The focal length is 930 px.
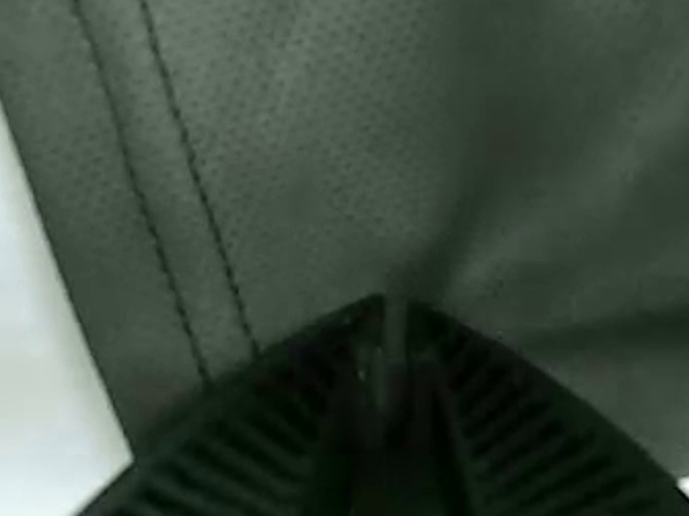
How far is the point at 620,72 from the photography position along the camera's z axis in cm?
10.4

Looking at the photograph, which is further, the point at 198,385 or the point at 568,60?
the point at 198,385

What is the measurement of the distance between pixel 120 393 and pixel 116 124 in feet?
0.118

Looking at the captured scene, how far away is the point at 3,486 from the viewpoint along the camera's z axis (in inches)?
5.34

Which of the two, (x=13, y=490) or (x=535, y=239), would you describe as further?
(x=13, y=490)

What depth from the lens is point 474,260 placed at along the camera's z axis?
11.4 cm

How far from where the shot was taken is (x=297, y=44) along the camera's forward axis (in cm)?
10.6

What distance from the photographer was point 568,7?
0.101 meters

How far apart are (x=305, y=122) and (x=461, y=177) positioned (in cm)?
2.0

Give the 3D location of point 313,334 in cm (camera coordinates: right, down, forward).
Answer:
(-0.4, 0.9, 11.6)

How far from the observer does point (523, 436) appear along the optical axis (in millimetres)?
96

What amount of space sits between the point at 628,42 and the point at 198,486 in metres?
0.066

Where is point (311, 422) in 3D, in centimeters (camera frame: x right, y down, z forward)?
(-0.3, 1.8, 10.3)

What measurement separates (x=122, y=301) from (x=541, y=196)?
5.4 cm

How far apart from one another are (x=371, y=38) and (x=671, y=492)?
0.057 m

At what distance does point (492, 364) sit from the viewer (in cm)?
10.7

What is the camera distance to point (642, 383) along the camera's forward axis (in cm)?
11.6

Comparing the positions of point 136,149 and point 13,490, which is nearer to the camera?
point 136,149

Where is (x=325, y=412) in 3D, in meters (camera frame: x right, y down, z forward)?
(-0.002, 0.017, 0.104)

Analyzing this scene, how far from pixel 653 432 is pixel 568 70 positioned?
0.048m

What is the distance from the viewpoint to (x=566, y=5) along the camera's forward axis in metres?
0.101
